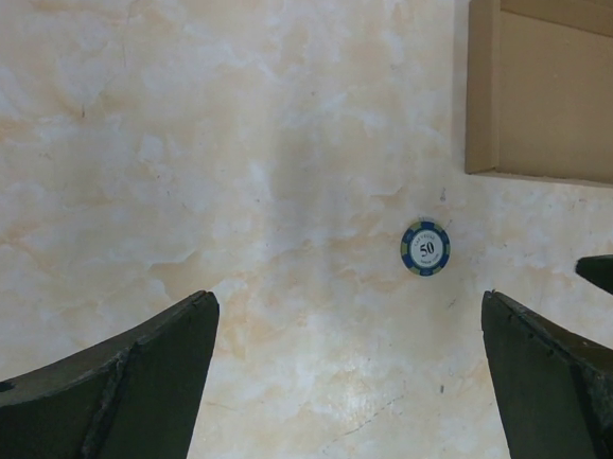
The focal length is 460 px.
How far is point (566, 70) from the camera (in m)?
0.38
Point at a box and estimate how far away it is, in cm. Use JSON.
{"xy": [579, 53], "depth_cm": 38.2}
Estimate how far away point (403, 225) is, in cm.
32.9
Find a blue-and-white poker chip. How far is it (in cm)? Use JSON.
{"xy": [425, 240], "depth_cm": 33.3}
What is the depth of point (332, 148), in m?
0.31
